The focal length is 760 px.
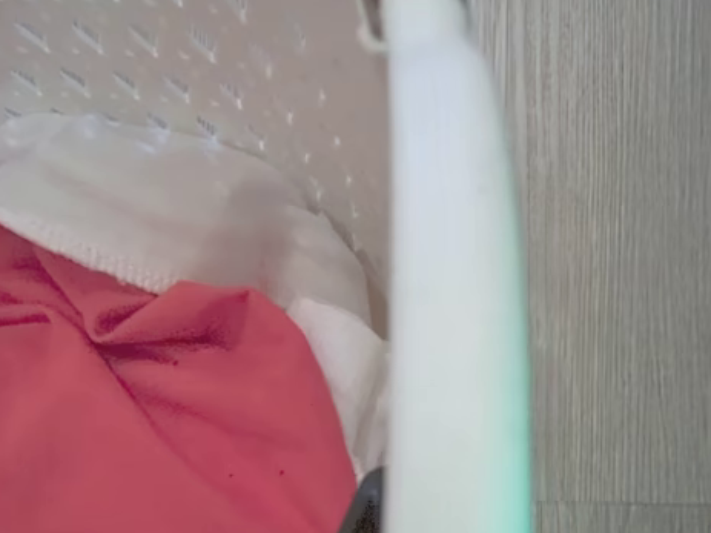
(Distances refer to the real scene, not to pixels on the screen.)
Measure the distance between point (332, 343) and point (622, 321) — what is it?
19.3cm

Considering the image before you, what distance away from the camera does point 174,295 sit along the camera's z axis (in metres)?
0.175

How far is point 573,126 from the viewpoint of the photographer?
0.348 meters

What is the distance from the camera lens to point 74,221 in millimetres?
176

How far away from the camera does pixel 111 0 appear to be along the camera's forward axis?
14.8cm

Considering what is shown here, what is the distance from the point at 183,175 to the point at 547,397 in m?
0.207

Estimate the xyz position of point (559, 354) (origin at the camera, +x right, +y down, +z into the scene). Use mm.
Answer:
(91, 39, 327)

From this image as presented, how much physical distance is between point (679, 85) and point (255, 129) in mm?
244

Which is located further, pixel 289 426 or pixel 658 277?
pixel 658 277

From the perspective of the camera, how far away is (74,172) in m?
0.178

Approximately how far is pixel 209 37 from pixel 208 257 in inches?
2.05

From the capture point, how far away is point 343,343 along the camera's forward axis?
0.178 m

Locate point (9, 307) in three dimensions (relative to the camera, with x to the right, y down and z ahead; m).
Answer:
(-0.081, 0.010, 0.182)

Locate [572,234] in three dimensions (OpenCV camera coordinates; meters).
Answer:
(0.098, -0.015, 0.337)

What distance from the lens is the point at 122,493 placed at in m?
0.162

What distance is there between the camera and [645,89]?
1.125 ft

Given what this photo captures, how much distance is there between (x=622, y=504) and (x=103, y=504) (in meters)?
0.232

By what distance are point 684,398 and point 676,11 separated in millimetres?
178

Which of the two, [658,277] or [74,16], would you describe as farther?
[658,277]

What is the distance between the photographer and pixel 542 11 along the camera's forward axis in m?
0.363
